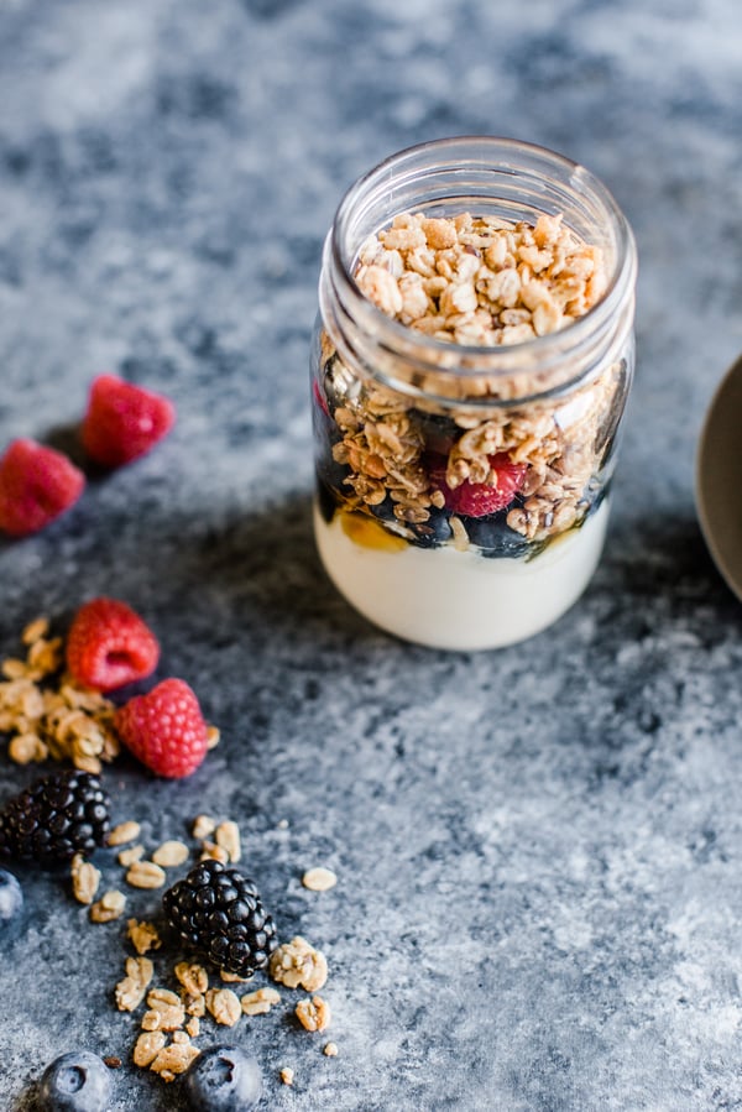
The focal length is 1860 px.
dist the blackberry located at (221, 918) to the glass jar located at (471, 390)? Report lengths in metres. My estimate is 0.149 metres.
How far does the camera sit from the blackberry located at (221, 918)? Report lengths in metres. It's roughly 0.471 metres from the lens.
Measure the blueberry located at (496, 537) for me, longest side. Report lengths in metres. That's around 0.018 metres.
